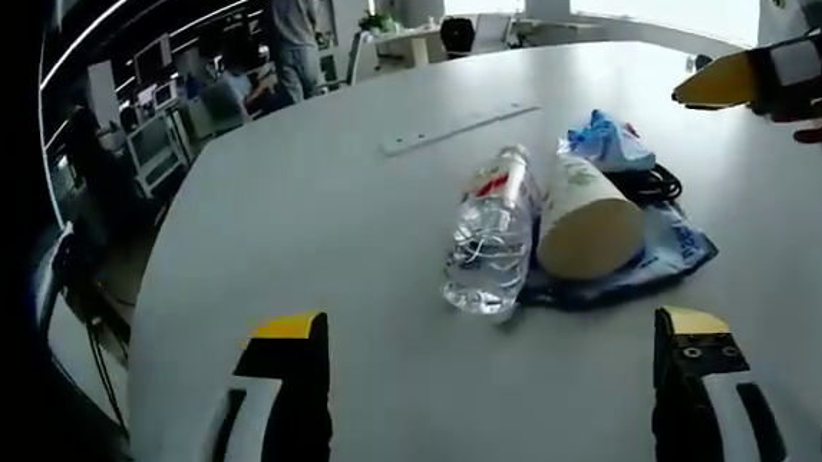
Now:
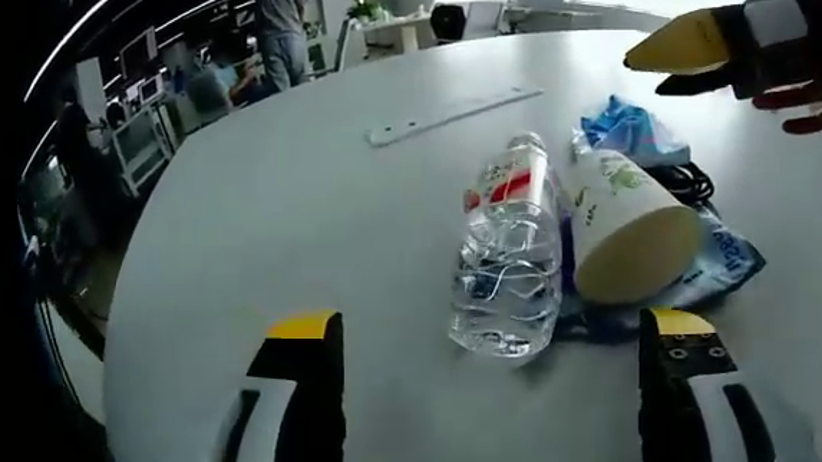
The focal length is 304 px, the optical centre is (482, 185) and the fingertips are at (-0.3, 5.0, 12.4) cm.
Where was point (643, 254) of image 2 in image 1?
[589, 240]
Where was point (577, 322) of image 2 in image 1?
[542, 291]
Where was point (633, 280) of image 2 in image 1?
[586, 261]
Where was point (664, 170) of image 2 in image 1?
[638, 174]
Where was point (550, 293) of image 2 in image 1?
[519, 267]
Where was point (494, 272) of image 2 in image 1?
[478, 250]
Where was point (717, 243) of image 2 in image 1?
[675, 235]
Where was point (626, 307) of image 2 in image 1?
[584, 283]
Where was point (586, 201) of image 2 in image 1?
[550, 198]
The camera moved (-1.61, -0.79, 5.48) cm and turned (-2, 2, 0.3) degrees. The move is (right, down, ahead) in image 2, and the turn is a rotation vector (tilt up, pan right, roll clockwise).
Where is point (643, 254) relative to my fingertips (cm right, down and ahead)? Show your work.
Match in image 1: (589, 240)
Lens distortion: too large to triangulate
Depth ≈ 13.1 cm
Right of the camera ≈ 7.9 cm
Down from the camera ≈ 3.4 cm
Offset = (right, down, depth) - fingertips = (7.9, 3.4, 13.1) - (-0.3, 5.0, 12.4) = (8.2, -1.6, 0.7) cm
Between the fingers? no
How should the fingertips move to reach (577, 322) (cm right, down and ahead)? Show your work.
Match in image 1: (542, 291)
Lens distortion: too large to triangulate
Depth ≈ 15.2 cm
Right of the camera ≈ 5.3 cm
Down from the camera ≈ 7.6 cm
Offset = (right, down, depth) - fingertips = (5.3, 7.6, 15.2) - (-0.3, 5.0, 12.4) = (5.6, 2.6, 2.8) cm
Between the fingers? no
